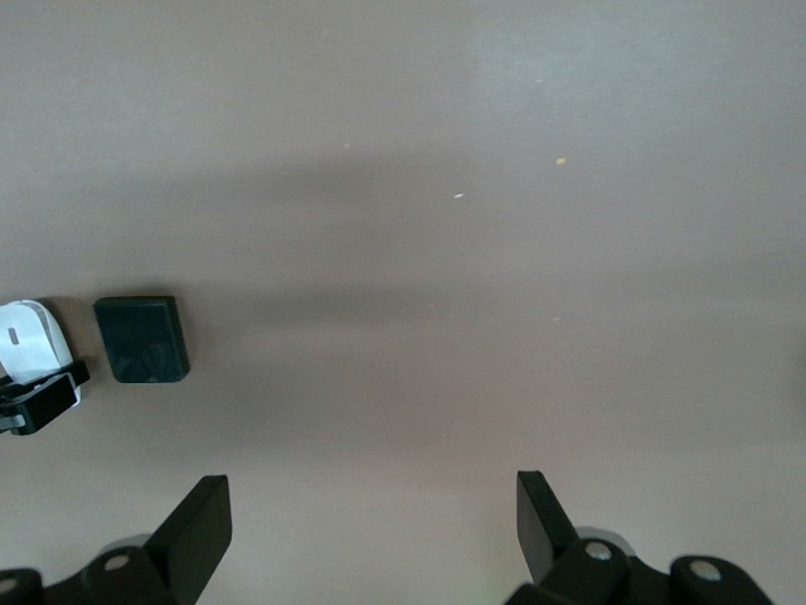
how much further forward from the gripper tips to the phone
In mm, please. 289 millimeters
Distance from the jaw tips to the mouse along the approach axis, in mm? 282 millimeters
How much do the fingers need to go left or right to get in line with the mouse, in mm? left 332 millimeters
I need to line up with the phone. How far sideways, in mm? left 229 millimeters
